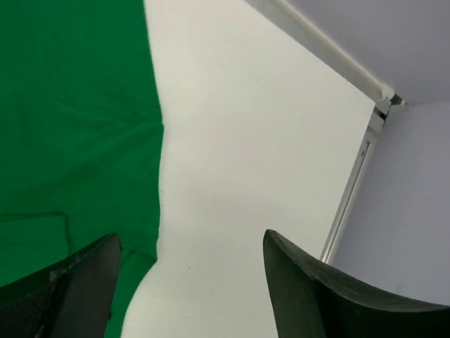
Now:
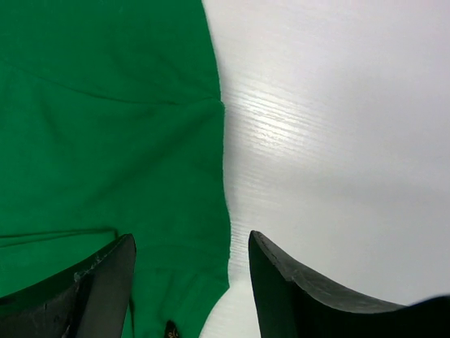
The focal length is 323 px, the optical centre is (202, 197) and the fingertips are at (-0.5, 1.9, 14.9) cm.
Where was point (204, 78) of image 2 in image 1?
[151, 105]
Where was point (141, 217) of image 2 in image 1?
[91, 203]
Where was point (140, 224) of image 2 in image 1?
[88, 210]
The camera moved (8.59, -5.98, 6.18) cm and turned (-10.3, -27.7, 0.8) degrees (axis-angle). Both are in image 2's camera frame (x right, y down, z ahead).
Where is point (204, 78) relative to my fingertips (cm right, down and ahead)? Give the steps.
Match in image 1: (151, 105)
Lens distortion: small
With the camera's turn undone = (151, 105) rotated by (10.3, 27.7, -0.8) degrees = (312, 31)
Parallax in x = 312 − 204 = 108 px
Pixels from centre = 312 − 202 = 110 px
Depth = (focal length × move right − pixels from centre × move ahead) / parallax = (323 × 8.59 − 110 × 6.18) / 108 = (2774.57 − 679.8) / 108 = 2094.77 / 108 = 19.4 cm
Right of the camera = (x − centre x) × depth / focal length = (204 − 202) × 19.4 / 323 = 0.1 cm
Down from the camera = (y − centre y) × depth / focal length = (78 − 197) × 19.4 / 323 = -7.1 cm
From the fingertips = (right, down, depth) − fingertips = (0.1, -7.1, 19.4) − (-0.5, 1.9, 14.9) = (0.6, -9.0, 4.5) cm
Would closing now pinch that exact spot? no
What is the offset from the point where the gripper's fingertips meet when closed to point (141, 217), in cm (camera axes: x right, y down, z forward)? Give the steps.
Match in image 1: (91, 203)
Lens distortion: small
With the camera's turn undone = (91, 203) rotated by (10.3, 27.7, -0.8) degrees = (251, 145)
Parallax in x = 251 − 141 = 110 px
Pixels from centre = 251 − 202 = 49 px
Depth = (focal length × move right − pixels from centre × move ahead) / parallax = (323 × 8.59 − 49 × 6.18) / 110 = (2774.57 − 302.82) / 110 = 2471.75 / 110 = 22.5 cm
Right of the camera = (x − centre x) × depth / focal length = (141 − 202) × 22.5 / 323 = -4.2 cm
Down from the camera = (y − centre y) × depth / focal length = (217 − 197) × 22.5 / 323 = 1.4 cm
From the fingertips = (right, down, depth) − fingertips = (-4.2, 1.4, 22.5) − (-0.5, 1.9, 14.9) = (-3.7, -0.5, 7.6) cm
Would closing now pinch that exact spot? no
